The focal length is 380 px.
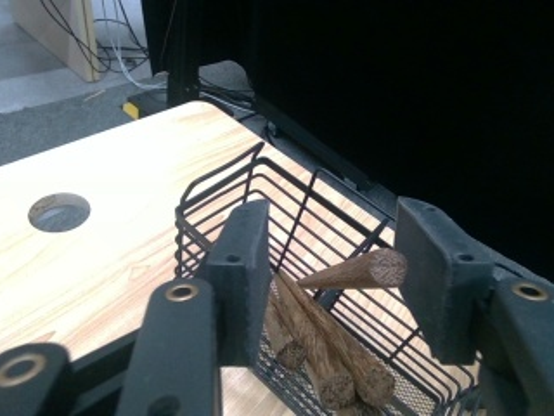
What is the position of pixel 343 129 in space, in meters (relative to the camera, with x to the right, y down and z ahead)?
(0.225, -0.264, 1.247)

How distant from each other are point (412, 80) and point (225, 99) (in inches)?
32.01

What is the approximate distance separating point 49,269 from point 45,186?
0.10 metres

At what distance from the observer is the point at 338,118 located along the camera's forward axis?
4.091ft

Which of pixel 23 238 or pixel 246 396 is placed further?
pixel 23 238

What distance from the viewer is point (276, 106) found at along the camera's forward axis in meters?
1.44

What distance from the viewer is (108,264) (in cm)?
32.8

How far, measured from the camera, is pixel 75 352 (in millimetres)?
274

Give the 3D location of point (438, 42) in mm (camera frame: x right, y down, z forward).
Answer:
(416, -424, 938)

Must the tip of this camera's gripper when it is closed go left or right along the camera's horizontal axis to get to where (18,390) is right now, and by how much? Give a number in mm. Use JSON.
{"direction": "left", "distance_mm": 51}

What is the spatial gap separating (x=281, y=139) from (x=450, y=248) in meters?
1.48

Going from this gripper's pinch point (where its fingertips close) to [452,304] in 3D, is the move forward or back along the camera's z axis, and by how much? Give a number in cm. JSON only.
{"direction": "back", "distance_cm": 3.8}

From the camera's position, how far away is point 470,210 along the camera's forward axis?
103.9 cm

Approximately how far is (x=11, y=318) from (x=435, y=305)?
31.1 cm

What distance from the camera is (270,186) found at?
0.44m

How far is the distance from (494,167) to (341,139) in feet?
1.60

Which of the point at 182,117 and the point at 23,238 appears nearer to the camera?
the point at 23,238

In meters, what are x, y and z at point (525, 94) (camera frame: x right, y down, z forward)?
(0.577, -0.263, 0.837)

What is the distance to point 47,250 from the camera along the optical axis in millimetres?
326

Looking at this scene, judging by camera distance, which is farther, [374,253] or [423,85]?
[423,85]

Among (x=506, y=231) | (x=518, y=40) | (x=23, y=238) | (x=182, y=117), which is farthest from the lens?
(x=506, y=231)

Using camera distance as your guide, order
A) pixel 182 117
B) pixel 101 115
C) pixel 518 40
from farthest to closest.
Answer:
pixel 101 115, pixel 518 40, pixel 182 117

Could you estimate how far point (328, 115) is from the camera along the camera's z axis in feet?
4.18

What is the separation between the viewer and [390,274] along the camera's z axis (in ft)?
0.19

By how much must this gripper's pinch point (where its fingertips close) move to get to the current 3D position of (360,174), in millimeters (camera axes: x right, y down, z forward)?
(277, -124, 1173)

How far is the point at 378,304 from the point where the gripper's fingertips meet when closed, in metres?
0.26

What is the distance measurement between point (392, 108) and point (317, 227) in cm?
80.6
